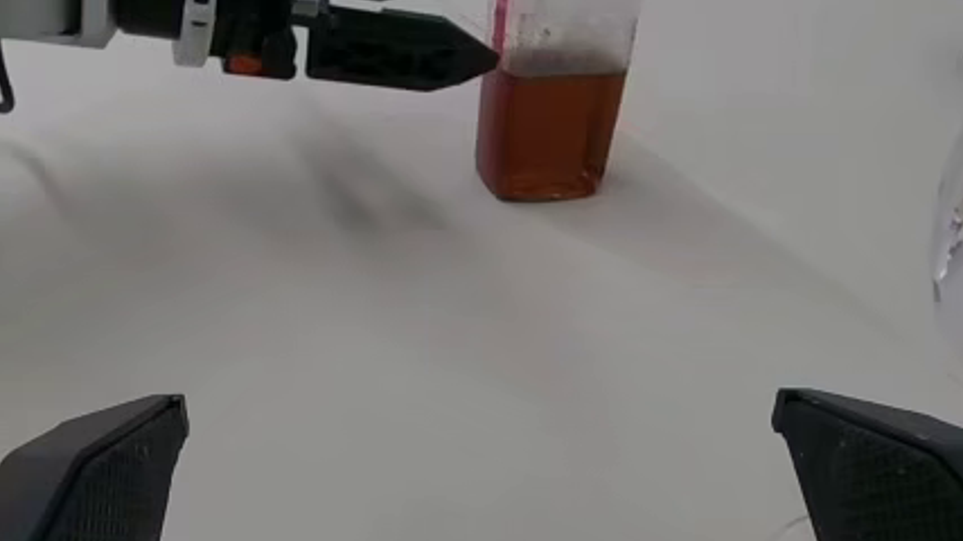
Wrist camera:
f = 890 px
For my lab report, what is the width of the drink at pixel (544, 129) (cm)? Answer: roughly 5.7 cm
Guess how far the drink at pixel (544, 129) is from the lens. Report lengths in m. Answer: roughly 0.371 m
